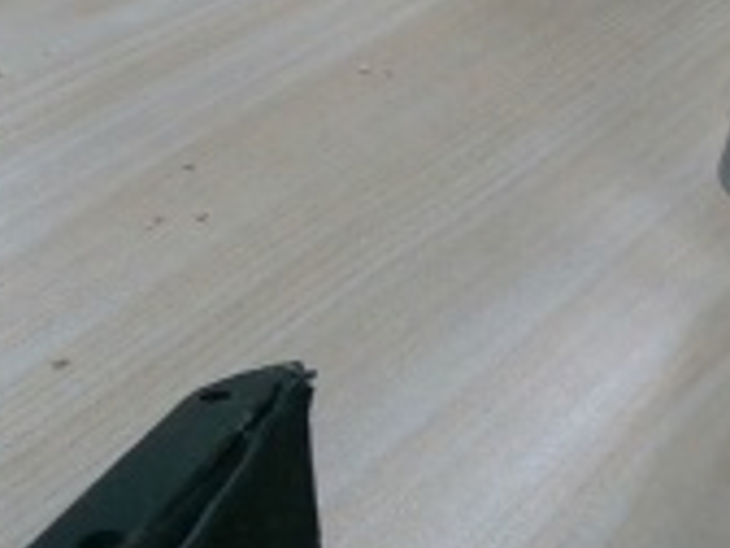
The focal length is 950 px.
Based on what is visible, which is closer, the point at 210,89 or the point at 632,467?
the point at 632,467

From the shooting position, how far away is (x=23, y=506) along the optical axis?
0.157 m

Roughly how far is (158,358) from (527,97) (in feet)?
0.309

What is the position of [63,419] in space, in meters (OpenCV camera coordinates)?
(-0.048, 0.024, 0.166)

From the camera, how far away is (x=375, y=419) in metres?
0.160

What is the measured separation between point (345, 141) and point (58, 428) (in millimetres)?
78

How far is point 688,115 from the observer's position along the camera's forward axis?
0.200 metres

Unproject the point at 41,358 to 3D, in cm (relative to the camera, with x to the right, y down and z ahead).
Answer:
(-5.3, 1.5, 17.4)

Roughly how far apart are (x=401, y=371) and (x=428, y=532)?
3.0 centimetres

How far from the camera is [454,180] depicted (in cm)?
19.2

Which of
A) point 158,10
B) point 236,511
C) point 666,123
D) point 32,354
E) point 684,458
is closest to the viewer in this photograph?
point 236,511

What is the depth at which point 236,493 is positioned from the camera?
0.260 feet

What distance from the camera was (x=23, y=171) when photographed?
202 millimetres

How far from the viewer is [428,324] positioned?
171 mm

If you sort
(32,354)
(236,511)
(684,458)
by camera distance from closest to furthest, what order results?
1. (236,511)
2. (684,458)
3. (32,354)

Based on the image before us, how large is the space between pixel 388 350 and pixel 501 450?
28 millimetres

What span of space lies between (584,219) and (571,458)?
0.053 meters

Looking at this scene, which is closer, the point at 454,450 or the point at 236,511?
the point at 236,511

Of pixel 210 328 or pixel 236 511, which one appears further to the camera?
pixel 210 328

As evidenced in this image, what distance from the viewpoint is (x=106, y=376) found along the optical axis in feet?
0.559

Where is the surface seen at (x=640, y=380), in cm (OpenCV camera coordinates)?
(4.8, 1.8, 16.0)

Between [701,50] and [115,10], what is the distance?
0.435 ft

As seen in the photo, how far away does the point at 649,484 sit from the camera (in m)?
0.147
